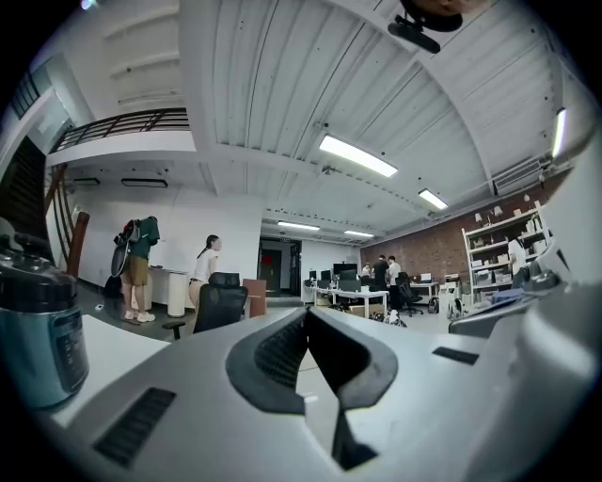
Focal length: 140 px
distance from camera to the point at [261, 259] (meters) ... 4.55
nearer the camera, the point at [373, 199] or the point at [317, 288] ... point at [373, 199]
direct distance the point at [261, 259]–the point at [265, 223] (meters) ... 1.27
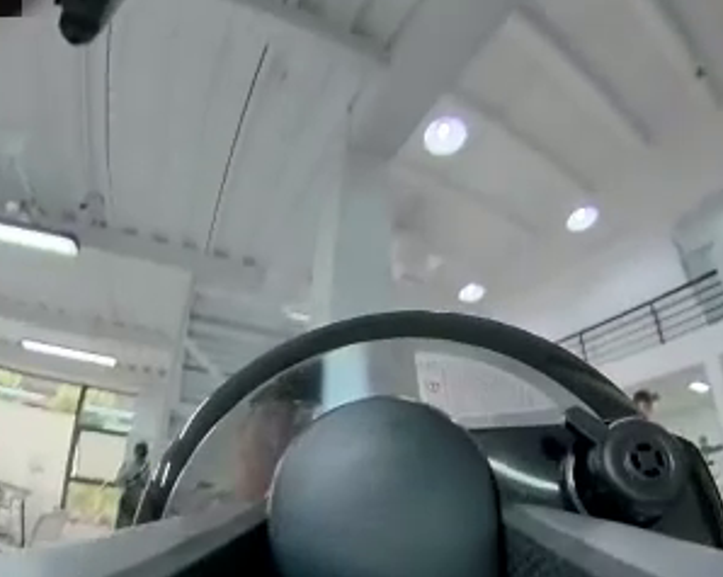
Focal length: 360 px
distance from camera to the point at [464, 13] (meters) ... 1.14
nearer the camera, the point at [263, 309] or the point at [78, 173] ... point at [263, 309]
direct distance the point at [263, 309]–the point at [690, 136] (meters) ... 6.87
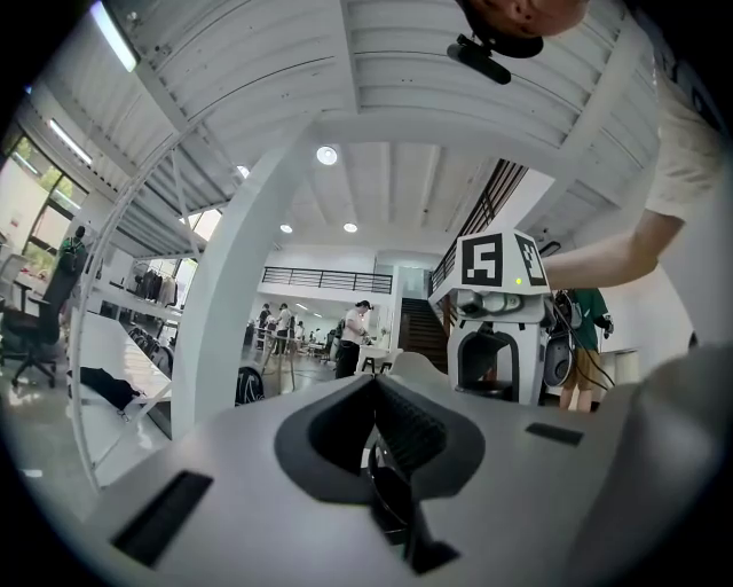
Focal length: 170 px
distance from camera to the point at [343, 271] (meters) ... 6.41
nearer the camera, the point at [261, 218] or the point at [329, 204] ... point at [261, 218]
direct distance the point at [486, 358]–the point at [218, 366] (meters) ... 0.92
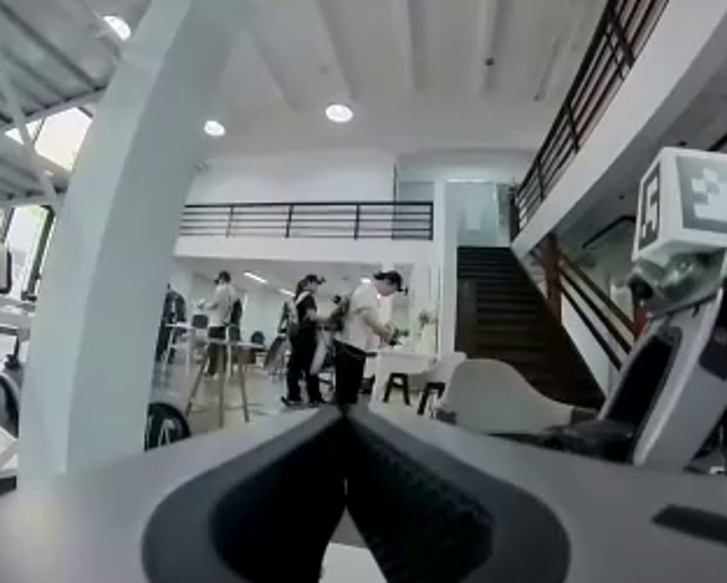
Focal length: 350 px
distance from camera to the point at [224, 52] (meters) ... 0.95
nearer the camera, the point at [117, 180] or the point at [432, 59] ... point at [117, 180]
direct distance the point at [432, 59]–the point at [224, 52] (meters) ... 6.00
